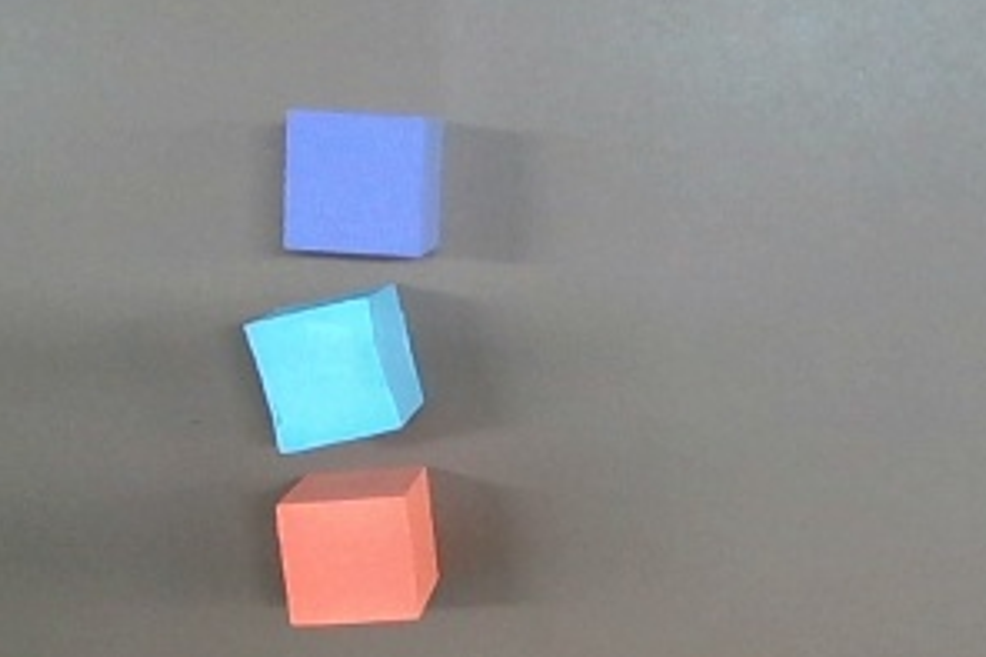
camera-frame move from the blue block at pixel (334, 368) to the orange block at pixel (354, 548): 5 millimeters right, 82 millimeters down and 23 millimeters forward
Given the location of the purple block at pixel (358, 181), the move that brings the orange block at pixel (354, 548) there in camera terms is 10 millimeters right, 161 millimeters up and 45 millimeters back.
